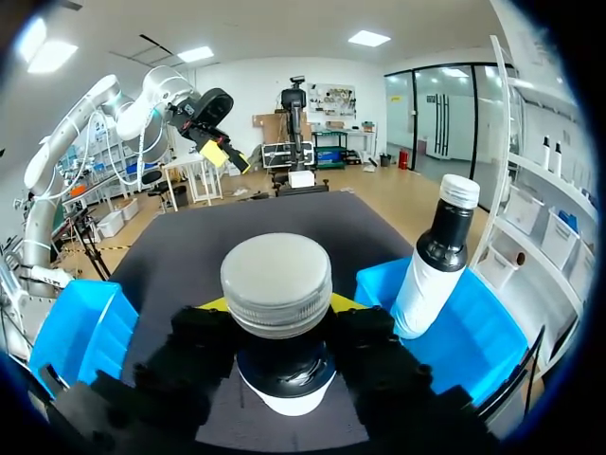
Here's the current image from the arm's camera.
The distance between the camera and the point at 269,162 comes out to eleven feet.
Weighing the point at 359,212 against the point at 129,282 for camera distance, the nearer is the point at 129,282.
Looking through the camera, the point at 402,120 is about eleven feet away.
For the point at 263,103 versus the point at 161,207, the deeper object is the point at 263,103.
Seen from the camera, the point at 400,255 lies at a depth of one foot.
